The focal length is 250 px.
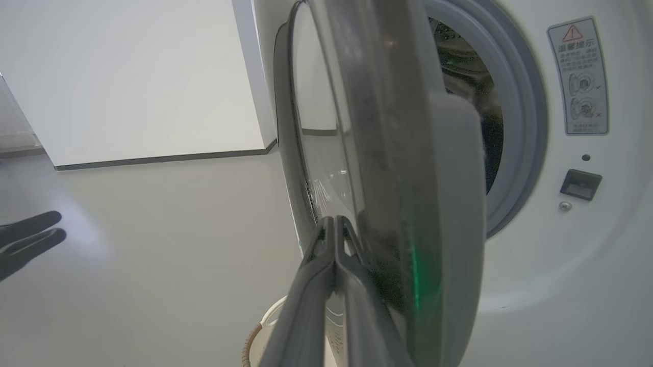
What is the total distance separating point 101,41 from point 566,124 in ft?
6.255

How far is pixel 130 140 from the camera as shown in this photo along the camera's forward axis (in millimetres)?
1555

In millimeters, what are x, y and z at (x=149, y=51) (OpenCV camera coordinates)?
(-951, -708, 1310)

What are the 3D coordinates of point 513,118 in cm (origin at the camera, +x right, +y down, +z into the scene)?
(15.1, -5.1, 19.7)

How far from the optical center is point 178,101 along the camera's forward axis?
57.02 inches

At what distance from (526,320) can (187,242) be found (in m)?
0.963

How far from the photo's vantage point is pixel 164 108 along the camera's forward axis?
57.84 inches

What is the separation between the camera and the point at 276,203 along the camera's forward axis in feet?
3.569

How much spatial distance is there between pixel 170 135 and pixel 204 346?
4.526 feet

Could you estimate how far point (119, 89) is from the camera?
1.413 meters

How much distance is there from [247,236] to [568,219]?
0.871m

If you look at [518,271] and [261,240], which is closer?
[518,271]

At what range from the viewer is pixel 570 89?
16.5 cm

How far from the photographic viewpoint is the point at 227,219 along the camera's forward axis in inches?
39.74

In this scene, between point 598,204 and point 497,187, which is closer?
point 598,204

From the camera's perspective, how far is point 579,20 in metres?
0.146

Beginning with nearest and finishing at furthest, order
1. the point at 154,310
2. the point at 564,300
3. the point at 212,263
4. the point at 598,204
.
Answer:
the point at 598,204, the point at 564,300, the point at 154,310, the point at 212,263

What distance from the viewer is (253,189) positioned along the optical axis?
121.3 cm

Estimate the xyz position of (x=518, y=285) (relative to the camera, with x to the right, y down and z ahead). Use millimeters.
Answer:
(187, 101, 236)

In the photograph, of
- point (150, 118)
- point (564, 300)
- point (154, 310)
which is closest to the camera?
point (564, 300)

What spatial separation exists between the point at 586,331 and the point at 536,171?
0.462ft

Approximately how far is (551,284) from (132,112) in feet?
6.326

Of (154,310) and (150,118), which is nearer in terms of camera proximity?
(154,310)
